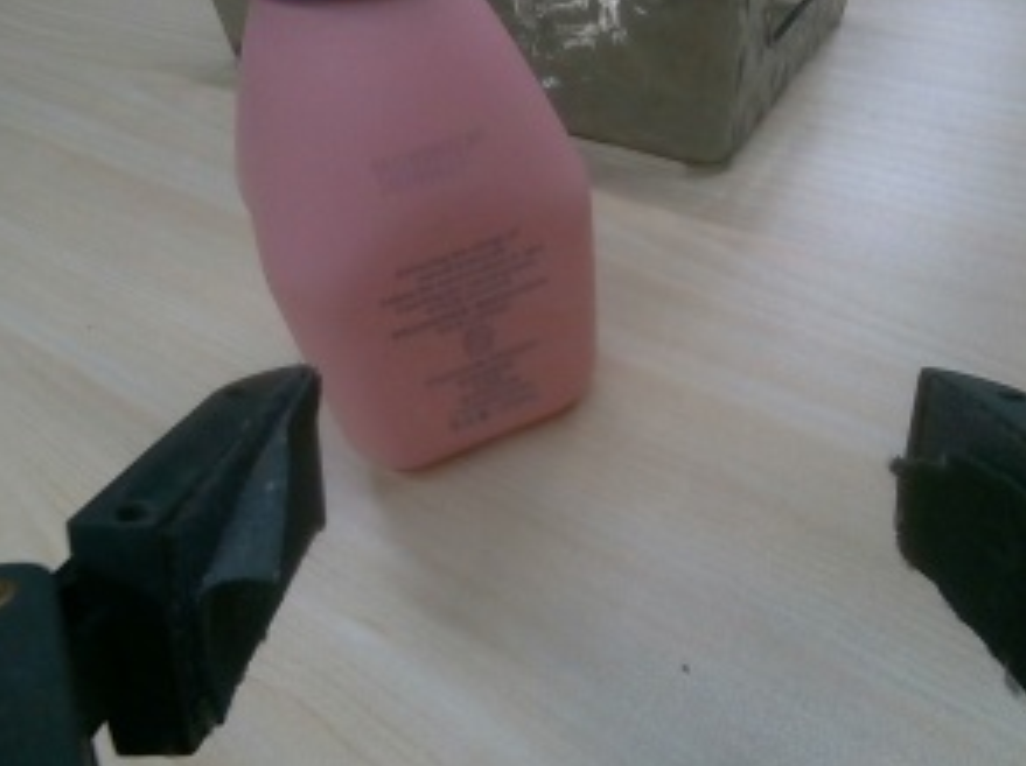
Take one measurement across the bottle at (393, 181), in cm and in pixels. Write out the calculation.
Real size ≈ 6.5 cm
Edges: (253, 221), (566, 134)
Size in the image = √((566 − 253)² + (221 − 134)²) = 325 px
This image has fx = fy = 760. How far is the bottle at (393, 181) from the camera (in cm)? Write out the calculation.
Depth = focal length × real size / size in the image = 760 × 6.5 / 325 = 15.2 cm
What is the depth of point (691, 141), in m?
0.268
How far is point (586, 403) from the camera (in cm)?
20.9
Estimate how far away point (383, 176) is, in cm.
13.7
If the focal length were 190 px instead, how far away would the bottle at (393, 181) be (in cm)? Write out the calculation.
Depth = focal length × real size / size in the image = 190 × 6.5 / 325 = 3.8 cm
